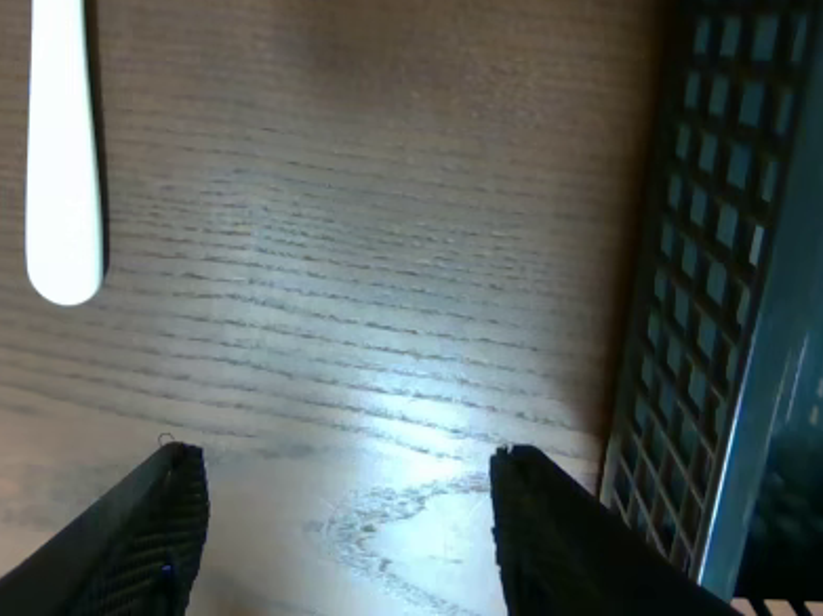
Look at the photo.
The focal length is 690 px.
Prompt: Say someone nudges the long handle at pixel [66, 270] straight toward the middle of the picture. Would it slide right or left?
Response: right

Prompt: Is the gripper's horizontal pixel coordinate larger or smaller than the long handle's, when x is measured from the left edge of the camera image?
Response: larger

